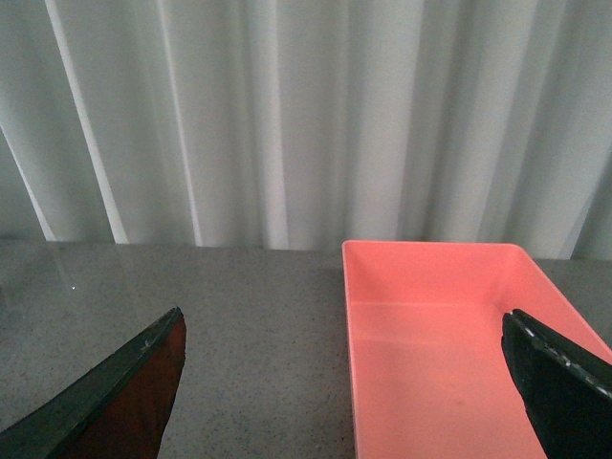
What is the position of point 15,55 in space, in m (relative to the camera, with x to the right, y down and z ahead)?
(-0.449, -0.276, 0.584)

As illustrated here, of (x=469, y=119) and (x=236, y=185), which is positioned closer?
(x=469, y=119)

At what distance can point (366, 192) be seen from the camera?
655 millimetres

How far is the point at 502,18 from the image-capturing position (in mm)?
503

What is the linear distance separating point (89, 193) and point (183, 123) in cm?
26.7

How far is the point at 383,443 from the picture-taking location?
38.0 centimetres

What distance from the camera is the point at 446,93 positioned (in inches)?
22.81

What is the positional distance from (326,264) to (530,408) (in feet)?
1.877

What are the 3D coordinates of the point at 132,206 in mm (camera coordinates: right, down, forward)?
(-321, -52, 701)

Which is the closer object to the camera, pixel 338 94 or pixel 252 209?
pixel 338 94

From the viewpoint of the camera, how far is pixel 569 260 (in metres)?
0.665

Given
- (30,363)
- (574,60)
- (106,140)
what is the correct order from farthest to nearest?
(106,140) > (574,60) > (30,363)

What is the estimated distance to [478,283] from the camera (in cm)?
55.5

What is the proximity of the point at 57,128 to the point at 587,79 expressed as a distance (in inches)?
32.84

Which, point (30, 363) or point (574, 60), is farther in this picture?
point (574, 60)

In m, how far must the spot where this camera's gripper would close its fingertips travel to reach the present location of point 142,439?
0.052

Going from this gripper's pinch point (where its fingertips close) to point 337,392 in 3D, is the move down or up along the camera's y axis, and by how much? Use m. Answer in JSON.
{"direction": "down", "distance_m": 0.157}

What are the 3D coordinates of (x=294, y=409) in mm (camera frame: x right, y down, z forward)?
(-13, 191, 412)

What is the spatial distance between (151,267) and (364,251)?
1.224 ft

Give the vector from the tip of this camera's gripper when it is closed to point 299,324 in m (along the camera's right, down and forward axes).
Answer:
(-0.017, 0.103, 0.428)

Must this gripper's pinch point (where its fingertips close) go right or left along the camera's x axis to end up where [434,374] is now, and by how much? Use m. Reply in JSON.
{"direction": "right", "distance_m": 0.145}

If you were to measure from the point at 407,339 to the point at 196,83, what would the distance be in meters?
0.480

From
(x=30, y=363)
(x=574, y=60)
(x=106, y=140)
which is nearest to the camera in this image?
(x=30, y=363)

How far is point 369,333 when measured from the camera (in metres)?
0.515

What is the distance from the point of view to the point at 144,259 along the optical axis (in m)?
0.682

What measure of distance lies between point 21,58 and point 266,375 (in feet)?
1.992

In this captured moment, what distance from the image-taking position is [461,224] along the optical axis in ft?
2.182
